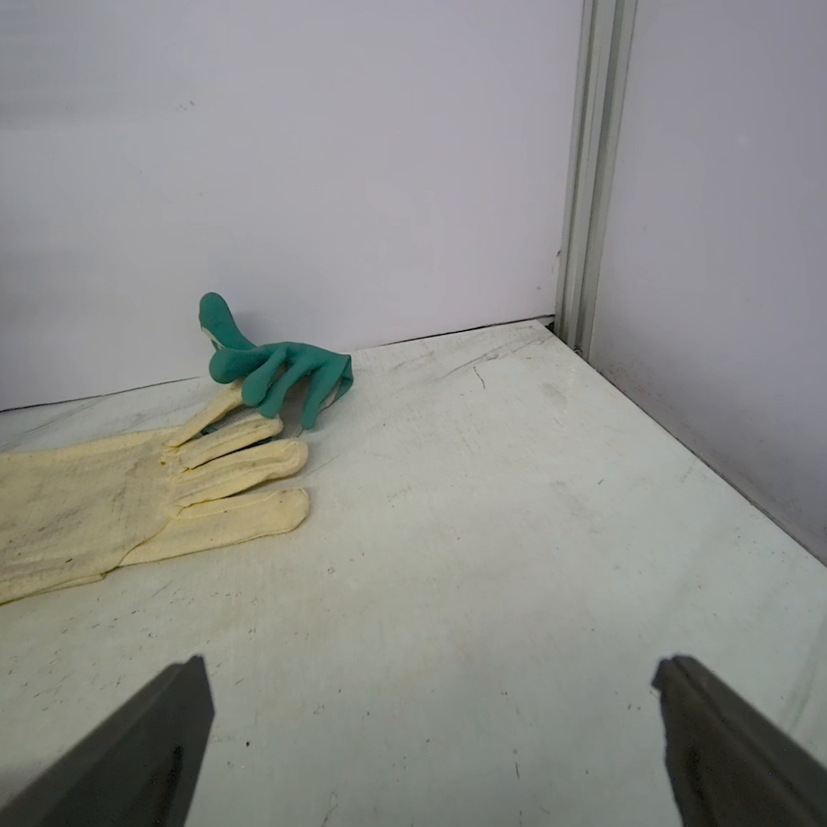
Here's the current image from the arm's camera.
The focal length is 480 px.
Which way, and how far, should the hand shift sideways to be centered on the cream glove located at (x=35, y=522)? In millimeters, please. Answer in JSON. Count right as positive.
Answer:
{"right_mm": -248}
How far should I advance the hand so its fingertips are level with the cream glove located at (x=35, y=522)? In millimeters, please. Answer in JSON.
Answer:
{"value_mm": 175}
